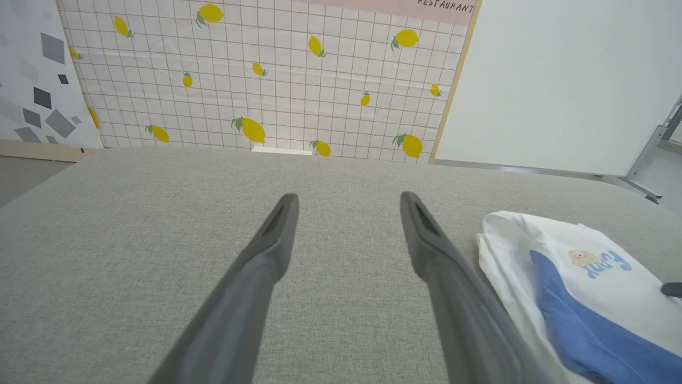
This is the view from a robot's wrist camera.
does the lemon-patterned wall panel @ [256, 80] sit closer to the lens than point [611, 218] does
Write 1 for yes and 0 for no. 0
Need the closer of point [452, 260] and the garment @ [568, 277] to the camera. point [452, 260]
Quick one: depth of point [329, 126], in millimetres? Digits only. 953
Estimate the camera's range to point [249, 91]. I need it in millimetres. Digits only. 881
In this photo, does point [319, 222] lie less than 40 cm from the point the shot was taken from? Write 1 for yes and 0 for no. 1
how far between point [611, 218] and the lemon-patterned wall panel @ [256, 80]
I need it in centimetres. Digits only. 93.9
